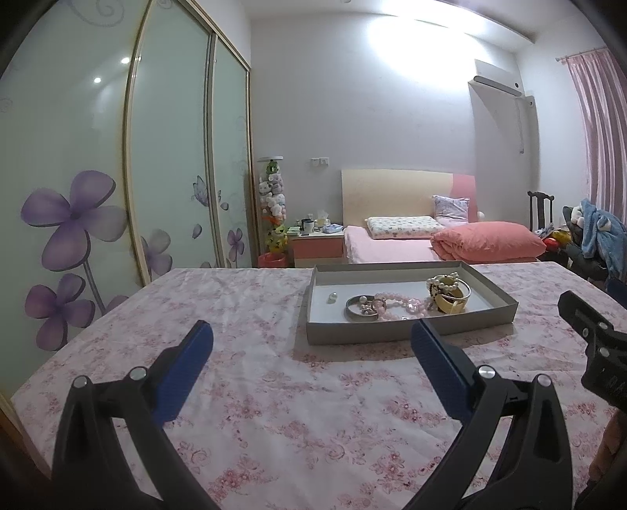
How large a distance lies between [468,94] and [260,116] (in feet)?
7.71

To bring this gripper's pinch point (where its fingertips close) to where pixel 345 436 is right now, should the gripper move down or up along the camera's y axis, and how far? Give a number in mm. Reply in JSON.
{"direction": "down", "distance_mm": 119}

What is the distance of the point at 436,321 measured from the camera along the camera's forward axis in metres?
0.27

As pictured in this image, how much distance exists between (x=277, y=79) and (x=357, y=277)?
2.44 meters

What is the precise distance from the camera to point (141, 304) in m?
0.39

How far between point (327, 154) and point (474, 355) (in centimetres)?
225.2

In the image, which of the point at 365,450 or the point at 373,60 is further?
the point at 373,60

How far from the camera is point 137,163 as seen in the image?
778 millimetres

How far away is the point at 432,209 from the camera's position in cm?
217.0

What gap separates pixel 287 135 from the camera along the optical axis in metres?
2.16

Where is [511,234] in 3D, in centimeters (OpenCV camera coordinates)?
(119.4, -12.7, 107.9)

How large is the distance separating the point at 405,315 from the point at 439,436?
210 mm

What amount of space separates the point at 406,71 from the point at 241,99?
1734 mm

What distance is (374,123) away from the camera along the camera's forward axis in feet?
6.77

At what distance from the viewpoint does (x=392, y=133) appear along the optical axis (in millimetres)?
2077

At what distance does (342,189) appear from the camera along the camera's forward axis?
2.23 metres

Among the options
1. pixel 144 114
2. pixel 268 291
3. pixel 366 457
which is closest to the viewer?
pixel 366 457

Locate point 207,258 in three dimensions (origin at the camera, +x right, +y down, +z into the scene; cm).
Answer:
(-69.2, 1.5, 148.8)

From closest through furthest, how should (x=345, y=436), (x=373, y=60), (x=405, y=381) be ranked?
1. (x=345, y=436)
2. (x=405, y=381)
3. (x=373, y=60)

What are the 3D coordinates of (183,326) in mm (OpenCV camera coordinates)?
(-204, 111, 329)

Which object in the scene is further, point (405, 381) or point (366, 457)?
point (405, 381)

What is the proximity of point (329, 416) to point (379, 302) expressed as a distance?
0.20 meters

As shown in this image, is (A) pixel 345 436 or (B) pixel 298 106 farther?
(B) pixel 298 106

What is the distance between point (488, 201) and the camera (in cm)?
214.8

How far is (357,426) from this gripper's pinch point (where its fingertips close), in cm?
12.9

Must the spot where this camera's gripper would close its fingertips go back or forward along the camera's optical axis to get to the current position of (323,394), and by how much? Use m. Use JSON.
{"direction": "forward", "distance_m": 0.083}

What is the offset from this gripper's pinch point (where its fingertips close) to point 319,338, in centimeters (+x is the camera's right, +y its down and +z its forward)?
(0.9, 6.8, 15.7)
